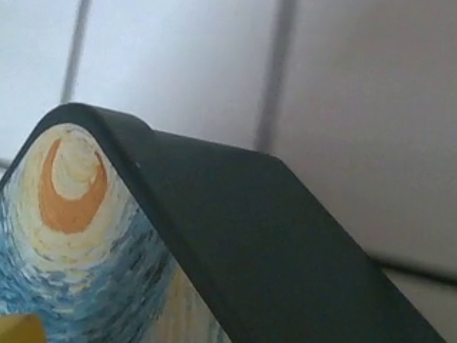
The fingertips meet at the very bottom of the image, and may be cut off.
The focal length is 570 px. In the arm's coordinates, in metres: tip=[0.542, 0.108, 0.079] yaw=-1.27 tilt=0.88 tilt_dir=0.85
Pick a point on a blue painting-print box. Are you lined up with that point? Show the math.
Blue painting-print box: pixel (226, 332)
Going straight down, the gripper lands at: (261, 340)
Gap right in the image ≈ 0.002 m
Gap up in the image ≈ 0.002 m
Image right, in the arm's axes = (cos(yaw), sin(yaw)) = (cos(-1.27), sin(-1.27)) = (0.296, -0.955)
Image up, in the arm's axes = (-sin(yaw), cos(yaw)) = (0.955, 0.296)
Move = gap right · image right + gap up · image up = 0.002 · (0.296, -0.955) + 0.002 · (0.955, 0.296) = (0.003, -0.001) m
New position = tip + move = (0.542, 0.108) + (0.003, -0.001) = (0.545, 0.107) m
Length of the move = √(0.003² + (-0.001)²) = 0.003 m
Lined up (within 0.02 m)? 0.003 < 0.02, so yes
